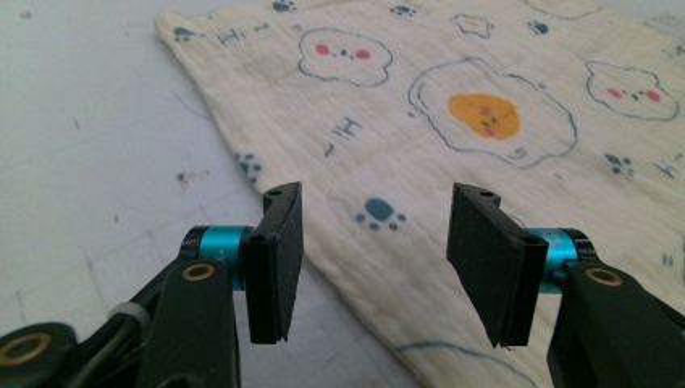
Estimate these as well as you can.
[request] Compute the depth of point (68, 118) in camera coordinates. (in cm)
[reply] 15.5
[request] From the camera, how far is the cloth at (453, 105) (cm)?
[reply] 18.3
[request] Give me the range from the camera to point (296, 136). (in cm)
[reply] 16.0
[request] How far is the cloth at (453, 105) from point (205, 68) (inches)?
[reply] 5.2
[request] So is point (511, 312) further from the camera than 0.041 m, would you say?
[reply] Yes.
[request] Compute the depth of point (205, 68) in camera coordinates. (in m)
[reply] 0.183
